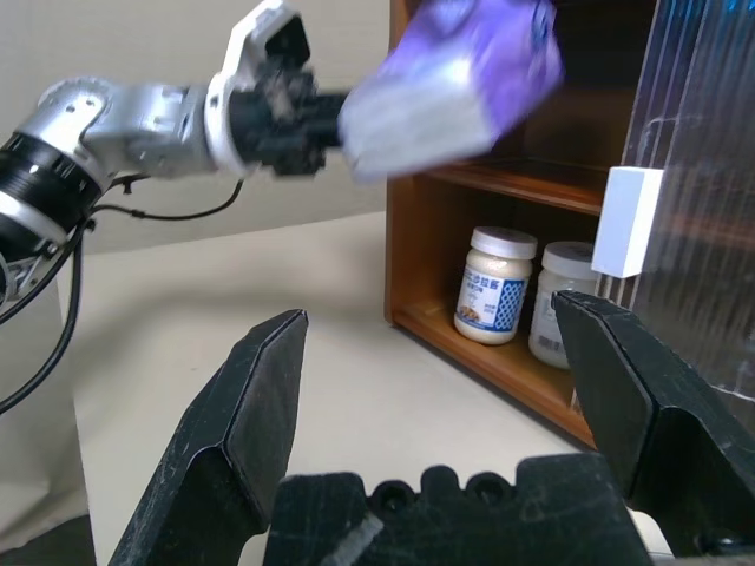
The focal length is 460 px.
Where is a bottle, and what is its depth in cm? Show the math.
Position in the image: (499, 258)
Opposite edges: (464, 278), (523, 292)
Span in pixels = sqrt((523 - 464)^2 + (292 - 278)^2) = 61 px
Physical span: about 5.0 cm
Depth = focal length * physical span / span in pixels = 460 * 5.0 / 61 = 37.7 cm
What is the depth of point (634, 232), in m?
0.245
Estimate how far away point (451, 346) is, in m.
0.398
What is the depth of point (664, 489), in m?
0.069
